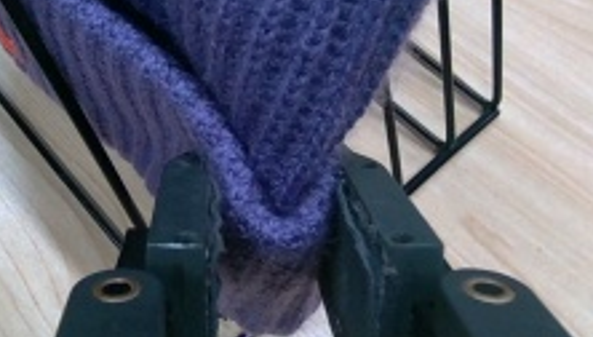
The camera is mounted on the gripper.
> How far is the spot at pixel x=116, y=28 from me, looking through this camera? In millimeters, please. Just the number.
82
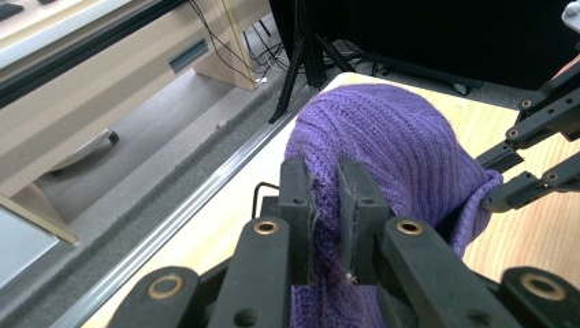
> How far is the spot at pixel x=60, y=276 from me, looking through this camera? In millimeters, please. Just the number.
1150
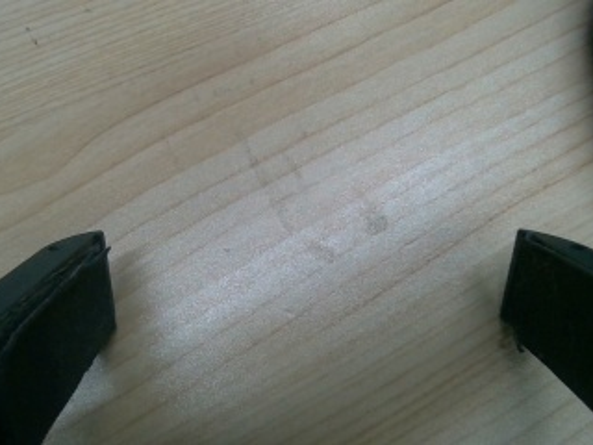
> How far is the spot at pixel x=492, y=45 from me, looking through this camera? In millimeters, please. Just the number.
136
